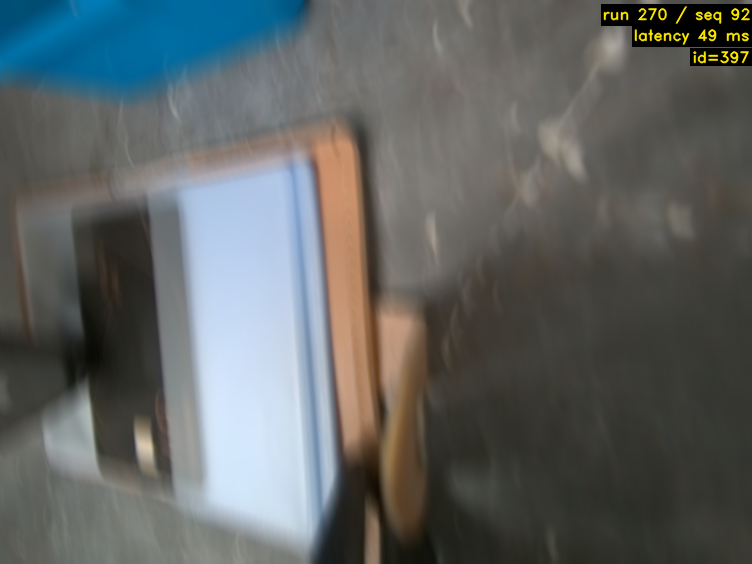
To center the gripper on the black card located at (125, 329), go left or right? Left
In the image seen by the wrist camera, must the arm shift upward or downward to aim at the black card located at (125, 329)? Up
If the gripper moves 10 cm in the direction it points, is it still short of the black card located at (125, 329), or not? No
